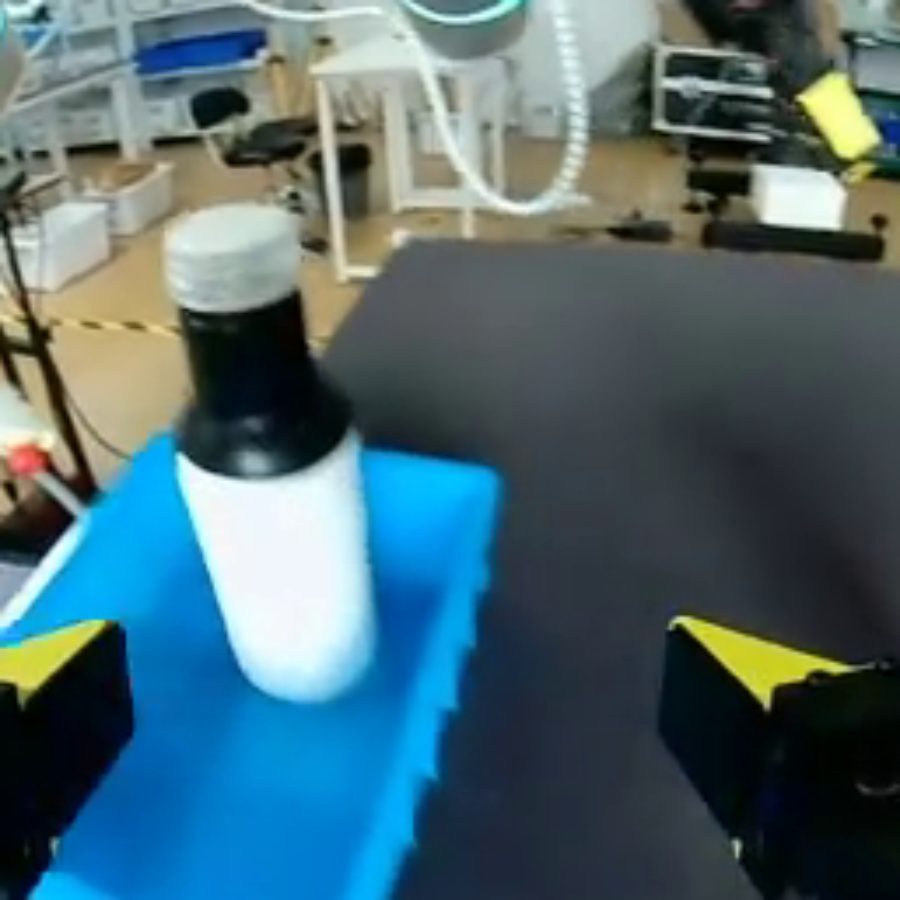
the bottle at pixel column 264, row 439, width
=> Probably around 5.8 cm.
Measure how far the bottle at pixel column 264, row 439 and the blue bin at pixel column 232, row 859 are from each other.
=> Straight line: 16.2 cm.
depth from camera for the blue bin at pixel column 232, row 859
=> 22.5 cm, roughly.
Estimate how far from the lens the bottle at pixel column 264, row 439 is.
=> Approximately 22.1 cm.
